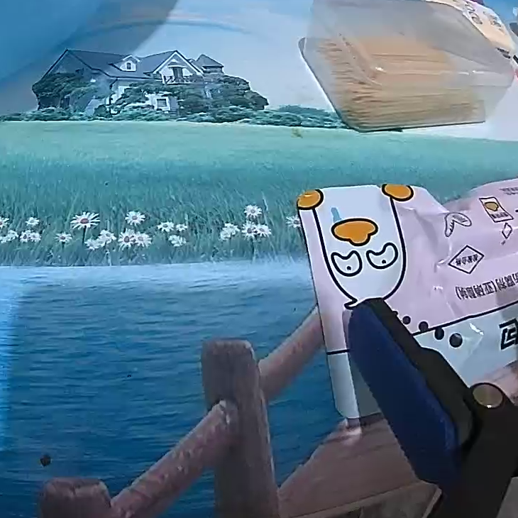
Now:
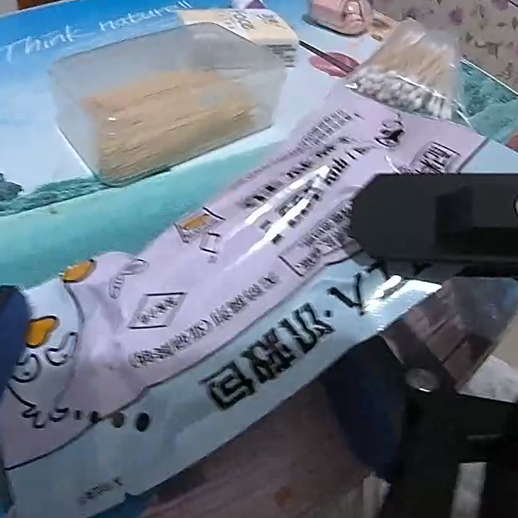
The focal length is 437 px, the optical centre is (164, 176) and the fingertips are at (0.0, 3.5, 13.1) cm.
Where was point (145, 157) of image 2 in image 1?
[388, 113]
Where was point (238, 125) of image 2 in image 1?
[461, 112]
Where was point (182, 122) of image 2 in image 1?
[421, 93]
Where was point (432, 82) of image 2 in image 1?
out of view
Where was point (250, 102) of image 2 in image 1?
[477, 96]
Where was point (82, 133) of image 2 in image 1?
[326, 68]
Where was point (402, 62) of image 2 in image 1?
out of view
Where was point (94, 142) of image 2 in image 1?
[338, 82]
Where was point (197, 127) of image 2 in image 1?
[432, 102]
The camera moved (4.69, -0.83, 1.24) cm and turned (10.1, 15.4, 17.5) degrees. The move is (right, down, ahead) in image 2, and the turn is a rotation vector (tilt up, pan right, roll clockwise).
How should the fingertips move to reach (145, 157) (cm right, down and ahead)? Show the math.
Same point in image 1: (388, 113)
Lens distortion: too large to triangulate
Estimated depth: about 17.6 cm
Right of the camera = (x - centre x) * depth / focal length = (145 - 164) * 17.6 / 437 = -0.8 cm
Down from the camera = (y - centre y) * depth / focal length = (157 - 176) * 17.6 / 437 = -0.8 cm
Offset = (right, down, depth) - fingertips = (-0.8, -0.8, 17.6) - (0.0, 3.5, 13.1) = (-0.8, -4.3, 4.5) cm
Between the fingers? no
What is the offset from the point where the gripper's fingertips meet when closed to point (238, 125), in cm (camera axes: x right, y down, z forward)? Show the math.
Same point in image 1: (461, 112)
Lens distortion: too large to triangulate
Estimated depth: about 19.5 cm
Right of the camera = (x - centre x) * depth / focal length = (238 - 164) * 19.5 / 437 = 3.3 cm
Down from the camera = (y - centre y) * depth / focal length = (125 - 176) * 19.5 / 437 = -2.3 cm
Offset = (right, down, depth) - fingertips = (3.3, -2.3, 19.5) - (0.0, 3.5, 13.1) = (3.3, -5.8, 6.4) cm
Between the fingers? no
